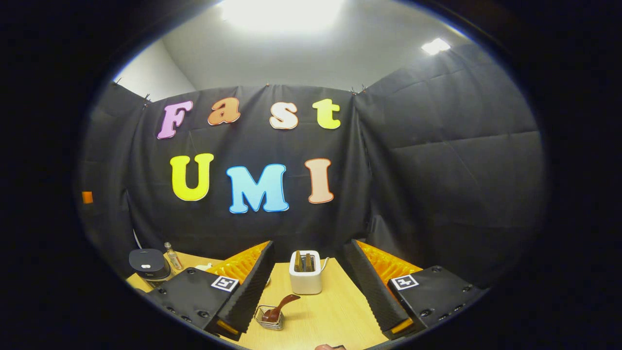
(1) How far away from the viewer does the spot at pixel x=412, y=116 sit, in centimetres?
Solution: 66.0 centimetres or so.
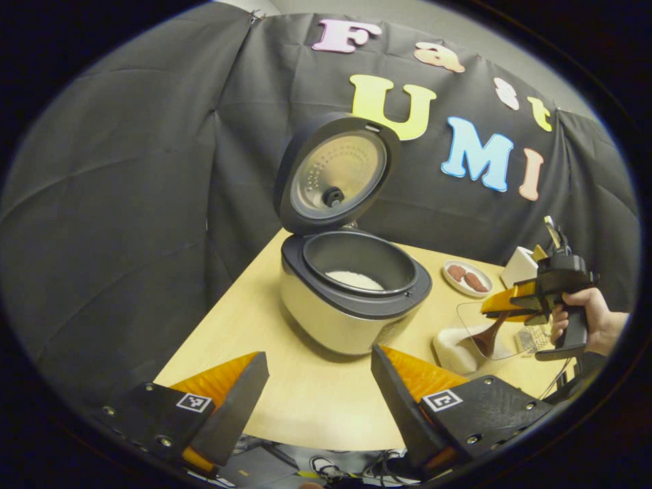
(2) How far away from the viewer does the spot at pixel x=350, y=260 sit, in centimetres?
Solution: 48.9 centimetres or so.
